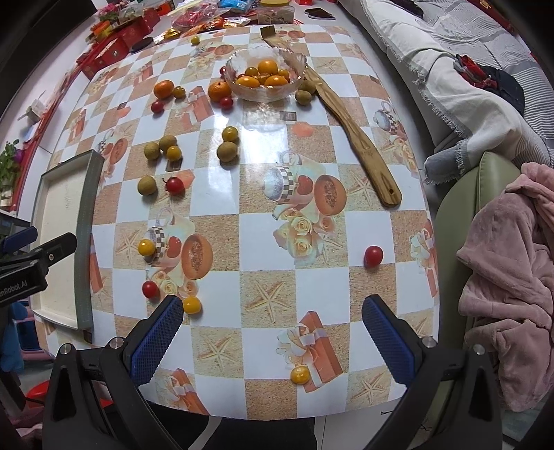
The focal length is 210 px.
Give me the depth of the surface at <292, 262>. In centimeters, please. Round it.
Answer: Depth: 24 cm.
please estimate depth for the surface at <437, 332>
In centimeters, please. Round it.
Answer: The depth is 21 cm.
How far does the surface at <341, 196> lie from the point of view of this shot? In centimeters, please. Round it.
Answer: 25 cm or so.
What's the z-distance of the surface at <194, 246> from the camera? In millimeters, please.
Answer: Somewhere near 244 mm.
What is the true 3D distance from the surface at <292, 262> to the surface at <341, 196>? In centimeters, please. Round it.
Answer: About 10 cm apart.
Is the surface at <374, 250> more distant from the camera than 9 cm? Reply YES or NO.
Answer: YES
